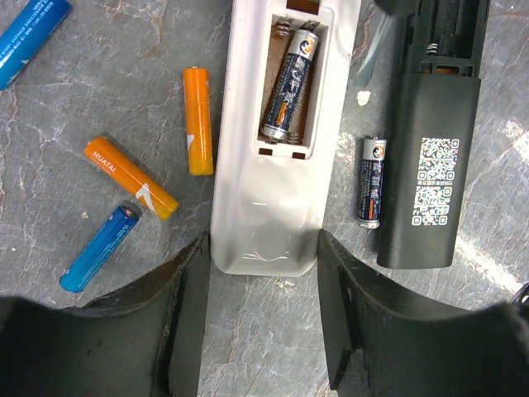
1. What is the longest measurement of the dark battery at 374,153? [m] Roughly is fine.
0.04 m
2. So how far away from us is the dark battery at 374,153 in this picture? [m] Roughly is fine.
0.15 m
